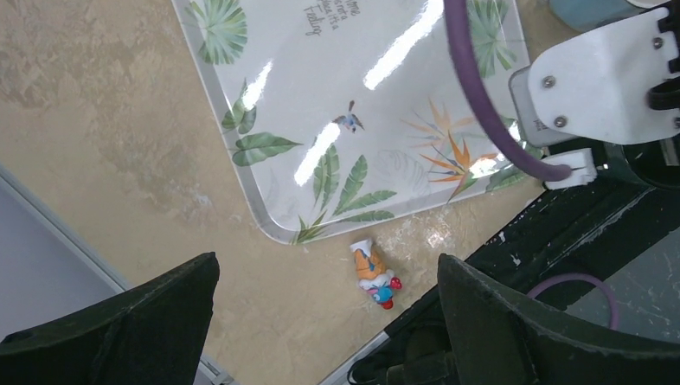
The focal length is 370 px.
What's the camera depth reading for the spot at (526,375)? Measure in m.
0.075
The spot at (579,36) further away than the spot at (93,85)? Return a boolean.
false
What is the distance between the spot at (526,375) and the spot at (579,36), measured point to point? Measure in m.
0.151
